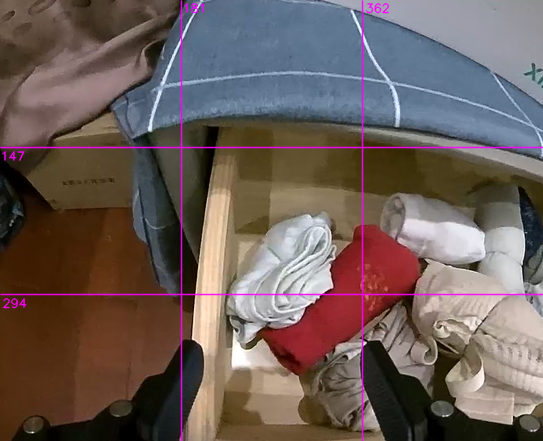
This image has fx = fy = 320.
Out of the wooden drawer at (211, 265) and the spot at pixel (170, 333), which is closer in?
The wooden drawer at (211, 265)
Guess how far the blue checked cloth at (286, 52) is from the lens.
18.5 centimetres
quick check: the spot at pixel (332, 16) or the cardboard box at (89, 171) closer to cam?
The spot at pixel (332, 16)
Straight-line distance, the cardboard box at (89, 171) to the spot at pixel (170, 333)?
34.1 centimetres
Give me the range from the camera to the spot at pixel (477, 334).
17.5 centimetres
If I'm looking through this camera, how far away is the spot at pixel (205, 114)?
15.3 centimetres
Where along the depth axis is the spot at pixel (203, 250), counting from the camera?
19.6 centimetres
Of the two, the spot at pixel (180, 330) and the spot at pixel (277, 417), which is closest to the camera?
The spot at pixel (277, 417)
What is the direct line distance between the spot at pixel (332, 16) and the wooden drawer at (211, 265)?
21.3 centimetres
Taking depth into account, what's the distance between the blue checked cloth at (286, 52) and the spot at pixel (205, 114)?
7.5 centimetres
